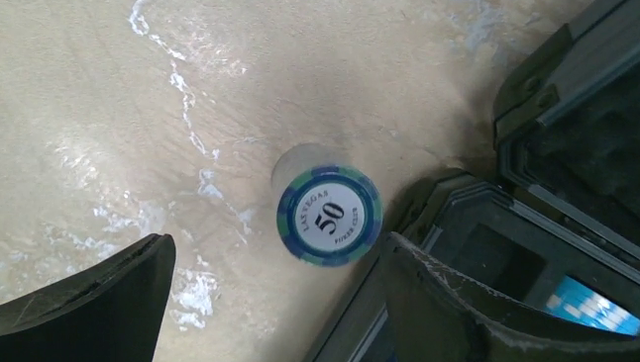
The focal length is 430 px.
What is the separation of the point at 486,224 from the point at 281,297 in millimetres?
115

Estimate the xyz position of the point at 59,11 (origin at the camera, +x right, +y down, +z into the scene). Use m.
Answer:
(-0.122, -0.080, 0.190)

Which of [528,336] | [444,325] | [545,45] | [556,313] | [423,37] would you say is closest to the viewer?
[528,336]

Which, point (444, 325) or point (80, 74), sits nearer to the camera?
point (444, 325)

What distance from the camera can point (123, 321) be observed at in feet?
0.337

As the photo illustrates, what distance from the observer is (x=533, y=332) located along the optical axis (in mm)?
70

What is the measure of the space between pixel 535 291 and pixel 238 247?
0.145 m

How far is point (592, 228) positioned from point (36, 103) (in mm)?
263

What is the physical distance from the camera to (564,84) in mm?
154

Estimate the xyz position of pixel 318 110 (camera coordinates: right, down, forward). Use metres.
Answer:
(-0.001, -0.036, 0.218)

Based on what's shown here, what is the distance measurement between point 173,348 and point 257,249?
74mm

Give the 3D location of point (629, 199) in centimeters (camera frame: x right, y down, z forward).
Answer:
(13.7, 0.8, 19.5)

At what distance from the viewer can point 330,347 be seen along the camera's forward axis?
0.218 m

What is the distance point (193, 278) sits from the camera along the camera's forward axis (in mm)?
227

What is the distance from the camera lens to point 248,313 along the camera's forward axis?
235 millimetres

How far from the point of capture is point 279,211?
0.157 meters

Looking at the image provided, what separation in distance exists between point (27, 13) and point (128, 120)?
2.60 inches

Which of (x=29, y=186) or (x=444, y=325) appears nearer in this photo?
(x=444, y=325)

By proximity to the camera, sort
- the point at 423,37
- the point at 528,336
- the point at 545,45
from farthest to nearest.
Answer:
1. the point at 423,37
2. the point at 545,45
3. the point at 528,336

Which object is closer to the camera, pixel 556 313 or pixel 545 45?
pixel 545 45

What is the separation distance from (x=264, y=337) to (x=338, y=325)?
46mm

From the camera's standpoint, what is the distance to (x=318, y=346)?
234 mm

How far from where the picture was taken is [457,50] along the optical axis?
22.2 centimetres
